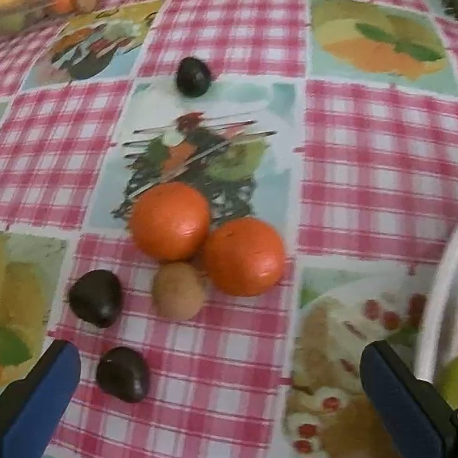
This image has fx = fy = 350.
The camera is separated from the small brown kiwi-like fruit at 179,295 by 15 cm.
